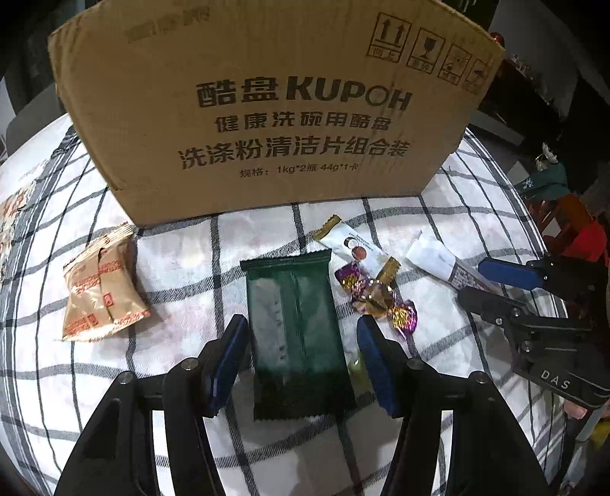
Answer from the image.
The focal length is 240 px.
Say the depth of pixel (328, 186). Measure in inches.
6 in
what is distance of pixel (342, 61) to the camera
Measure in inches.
3 in
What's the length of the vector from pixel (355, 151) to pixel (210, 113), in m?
0.08 m
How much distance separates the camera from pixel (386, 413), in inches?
4 in
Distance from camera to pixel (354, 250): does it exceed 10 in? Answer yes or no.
no
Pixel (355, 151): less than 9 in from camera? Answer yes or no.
yes
